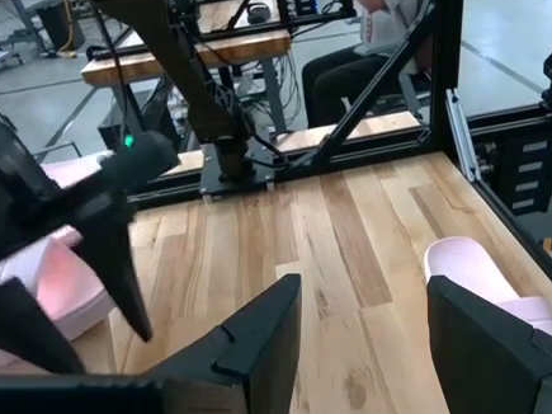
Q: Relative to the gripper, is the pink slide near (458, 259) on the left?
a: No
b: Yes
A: a
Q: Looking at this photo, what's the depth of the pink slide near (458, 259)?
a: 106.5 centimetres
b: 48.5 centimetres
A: b
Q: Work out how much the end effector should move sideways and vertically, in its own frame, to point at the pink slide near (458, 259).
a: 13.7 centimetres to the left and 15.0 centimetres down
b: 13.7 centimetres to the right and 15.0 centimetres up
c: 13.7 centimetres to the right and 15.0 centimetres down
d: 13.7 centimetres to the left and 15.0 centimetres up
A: c
